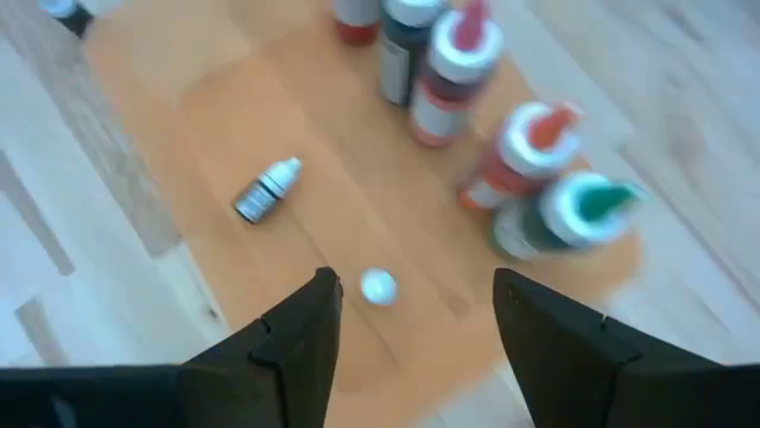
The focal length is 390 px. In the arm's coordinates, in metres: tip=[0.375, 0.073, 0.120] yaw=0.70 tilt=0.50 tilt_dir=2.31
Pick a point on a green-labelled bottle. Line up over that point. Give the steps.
Green-labelled bottle: at (574, 218)
Going straight down, the gripper lands at: (403, 277)
Offset right in the image ≈ 0.065 m
Offset up in the image ≈ 0.024 m
Image right, in the arm's axes = (cos(yaw), sin(yaw)) = (cos(0.70), sin(0.70)) = (0.765, 0.644)
Image up, in the arm's axes = (-sin(yaw), cos(yaw)) = (-0.644, 0.765)
Move = offset right * image right + offset up * image up = 0.065 * (0.765, 0.644) + 0.024 * (-0.644, 0.765) = (0.034, 0.060) m
New position = tip + move = (0.375, 0.073) + (0.034, 0.060) = (0.409, 0.133) m
Distance to move = sqrt(0.034^2 + 0.060^2) = 0.069 m
Lined up to begin with (within 0.02 m)? 0.069 >= 0.02, so no
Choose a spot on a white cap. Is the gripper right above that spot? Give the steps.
White cap: at (463, 65)
Going straight down, the gripper lands at: (403, 277)
Offset right in the image ≈ 0.023 m
Offset up in the image ≈ 0.091 m
Image right, in the arm's axes = (cos(yaw), sin(yaw)) = (cos(0.70), sin(0.70)) = (0.765, 0.644)
Image up, in the arm's axes = (-sin(yaw), cos(yaw)) = (-0.644, 0.765)
Move = offset right * image right + offset up * image up = 0.023 * (0.765, 0.644) + 0.091 * (-0.644, 0.765) = (-0.041, 0.084) m
New position = tip + move = (0.375, 0.073) + (-0.041, 0.084) = (0.334, 0.157) m
Distance to move = sqrt((-0.041)^2 + 0.084^2) = 0.093 m
Lined up (within 0.02 m)? 0.093 >= 0.02, so no
